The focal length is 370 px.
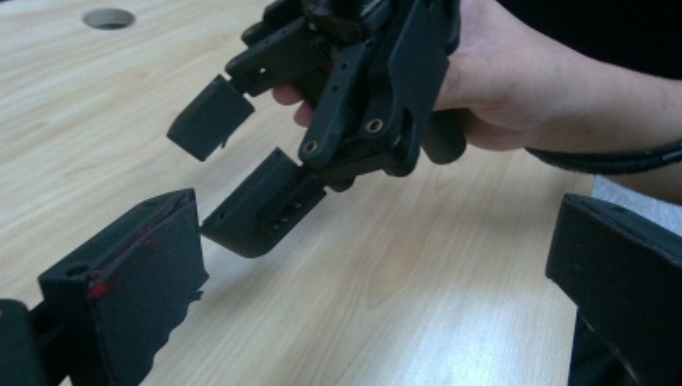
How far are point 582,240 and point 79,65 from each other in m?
0.41

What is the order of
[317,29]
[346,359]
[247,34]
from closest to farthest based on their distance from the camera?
[317,29] < [247,34] < [346,359]

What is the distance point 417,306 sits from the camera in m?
0.24

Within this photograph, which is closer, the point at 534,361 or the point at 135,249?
the point at 135,249

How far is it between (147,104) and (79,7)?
0.19m

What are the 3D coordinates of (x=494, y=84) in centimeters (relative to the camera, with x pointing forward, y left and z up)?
(15.8, -6.5, 4.7)

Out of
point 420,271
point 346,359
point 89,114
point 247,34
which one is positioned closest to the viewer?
point 247,34

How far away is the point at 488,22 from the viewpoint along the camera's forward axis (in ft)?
0.54

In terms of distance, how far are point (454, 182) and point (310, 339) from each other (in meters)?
0.19

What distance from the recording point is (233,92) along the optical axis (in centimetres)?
18.5

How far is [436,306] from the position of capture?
0.795 feet

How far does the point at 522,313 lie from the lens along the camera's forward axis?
0.824 feet

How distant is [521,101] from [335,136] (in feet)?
0.33

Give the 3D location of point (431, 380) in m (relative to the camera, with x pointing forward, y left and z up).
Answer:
(0.211, -0.052, -0.108)

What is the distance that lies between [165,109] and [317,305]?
216 millimetres

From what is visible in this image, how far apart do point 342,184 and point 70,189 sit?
223mm

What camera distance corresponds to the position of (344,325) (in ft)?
0.73

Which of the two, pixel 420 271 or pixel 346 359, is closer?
pixel 346 359

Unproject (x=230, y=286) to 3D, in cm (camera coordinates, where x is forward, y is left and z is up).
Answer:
(22.6, 6.8, -5.7)

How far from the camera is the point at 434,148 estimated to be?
210mm

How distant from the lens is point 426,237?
27.9cm

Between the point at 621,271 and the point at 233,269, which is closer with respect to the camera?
the point at 621,271

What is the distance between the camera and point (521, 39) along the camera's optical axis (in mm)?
168
